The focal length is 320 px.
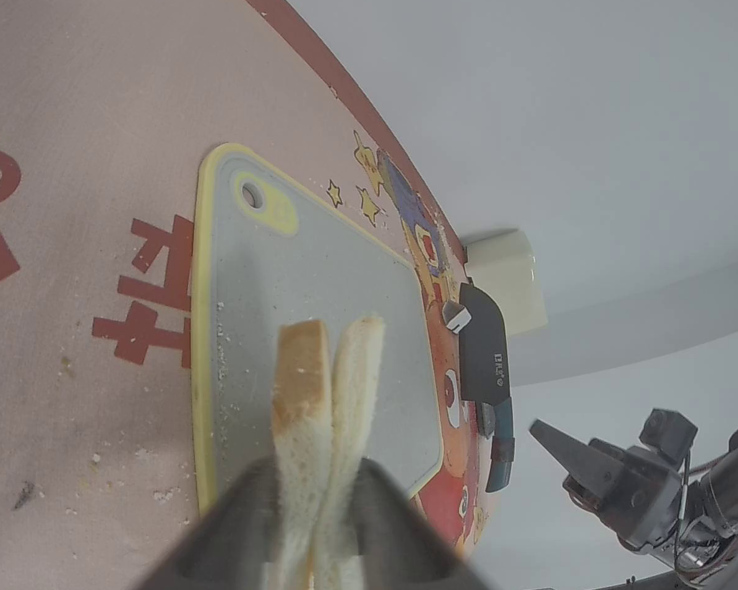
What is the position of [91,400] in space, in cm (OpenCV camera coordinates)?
(-7.2, 2.9, 6.3)

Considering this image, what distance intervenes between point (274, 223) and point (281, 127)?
3.16 inches

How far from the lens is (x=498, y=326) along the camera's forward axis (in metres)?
0.438

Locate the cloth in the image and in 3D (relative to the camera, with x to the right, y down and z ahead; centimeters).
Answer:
[119, 456], at (-6.6, 4.5, 6.5)

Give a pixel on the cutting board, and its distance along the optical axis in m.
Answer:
[304, 258], 0.167 m

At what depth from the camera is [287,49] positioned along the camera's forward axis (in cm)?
23.0

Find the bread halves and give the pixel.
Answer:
(324, 381)

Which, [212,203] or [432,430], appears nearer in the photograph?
[212,203]

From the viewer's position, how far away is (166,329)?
0.293 feet

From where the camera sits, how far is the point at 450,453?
33.8cm

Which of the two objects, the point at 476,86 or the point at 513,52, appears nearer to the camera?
the point at 513,52

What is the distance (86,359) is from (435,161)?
575 mm

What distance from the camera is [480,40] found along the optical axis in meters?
0.342

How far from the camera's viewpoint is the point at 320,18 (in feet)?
0.963

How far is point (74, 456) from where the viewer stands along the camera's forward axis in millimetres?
54

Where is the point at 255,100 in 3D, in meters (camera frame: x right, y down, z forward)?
(-0.064, -0.118, 0.168)

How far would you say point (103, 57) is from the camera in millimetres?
80

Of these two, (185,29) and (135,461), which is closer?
(135,461)

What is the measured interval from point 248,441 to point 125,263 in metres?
0.076

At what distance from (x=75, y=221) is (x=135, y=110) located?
5.6 centimetres
